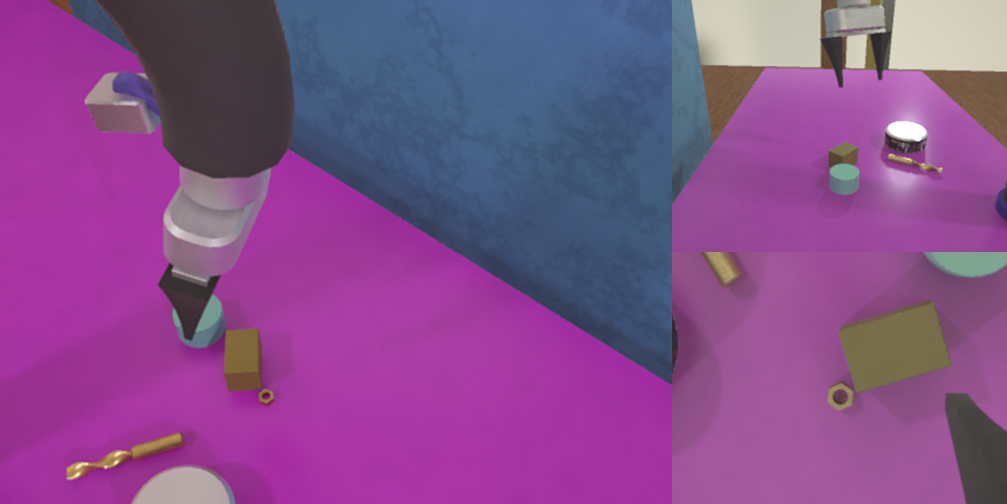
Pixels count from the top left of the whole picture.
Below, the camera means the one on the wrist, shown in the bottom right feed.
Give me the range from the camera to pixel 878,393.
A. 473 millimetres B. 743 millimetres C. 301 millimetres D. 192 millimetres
C
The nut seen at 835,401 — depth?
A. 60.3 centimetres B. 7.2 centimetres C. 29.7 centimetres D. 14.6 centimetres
C
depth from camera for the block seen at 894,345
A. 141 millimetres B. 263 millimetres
B
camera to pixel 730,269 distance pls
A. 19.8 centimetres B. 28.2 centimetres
B
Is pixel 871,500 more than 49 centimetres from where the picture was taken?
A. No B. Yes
A
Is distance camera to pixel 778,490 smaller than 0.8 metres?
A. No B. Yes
B
